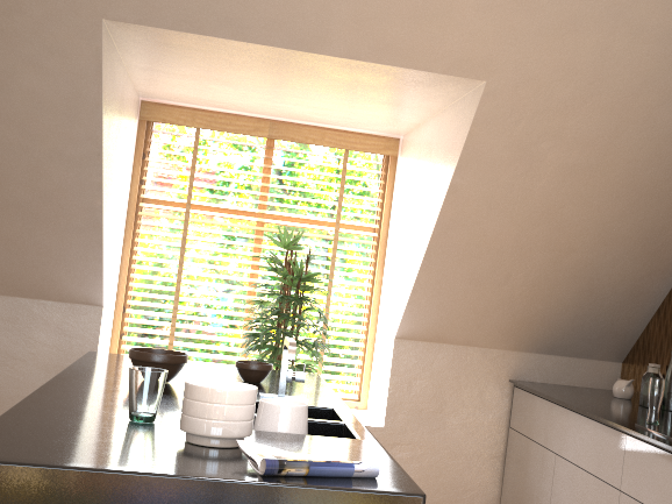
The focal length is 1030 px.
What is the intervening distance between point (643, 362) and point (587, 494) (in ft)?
4.06

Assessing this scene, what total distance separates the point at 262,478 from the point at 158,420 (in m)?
0.71

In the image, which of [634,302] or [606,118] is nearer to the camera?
[606,118]

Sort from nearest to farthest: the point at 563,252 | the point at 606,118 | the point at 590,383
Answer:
the point at 606,118 → the point at 563,252 → the point at 590,383

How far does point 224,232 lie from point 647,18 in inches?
111

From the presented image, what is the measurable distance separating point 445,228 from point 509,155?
527 mm

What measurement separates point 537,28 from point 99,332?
2.64m

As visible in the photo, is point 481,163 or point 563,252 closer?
point 481,163

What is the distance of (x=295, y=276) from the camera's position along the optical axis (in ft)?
17.6

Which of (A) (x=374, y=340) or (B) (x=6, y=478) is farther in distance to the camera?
(A) (x=374, y=340)

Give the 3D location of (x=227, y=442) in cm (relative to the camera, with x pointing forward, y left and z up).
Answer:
(257, 27, -47)

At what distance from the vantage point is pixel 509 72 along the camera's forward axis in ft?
13.0

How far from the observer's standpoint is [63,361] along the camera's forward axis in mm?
5132

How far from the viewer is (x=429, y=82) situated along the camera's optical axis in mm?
4176

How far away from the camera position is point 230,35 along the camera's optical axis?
387 centimetres

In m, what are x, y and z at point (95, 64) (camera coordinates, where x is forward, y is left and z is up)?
(4.00, 0.90, 0.71)

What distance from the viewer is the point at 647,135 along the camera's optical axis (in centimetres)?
419

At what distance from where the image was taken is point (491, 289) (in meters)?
4.99

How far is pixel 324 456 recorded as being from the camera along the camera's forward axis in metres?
2.54

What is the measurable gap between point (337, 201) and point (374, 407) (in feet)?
3.95

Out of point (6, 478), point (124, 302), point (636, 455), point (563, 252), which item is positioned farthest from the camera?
point (124, 302)

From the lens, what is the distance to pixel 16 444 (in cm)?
235

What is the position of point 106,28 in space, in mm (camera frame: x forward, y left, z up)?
(3974, 859, 840)
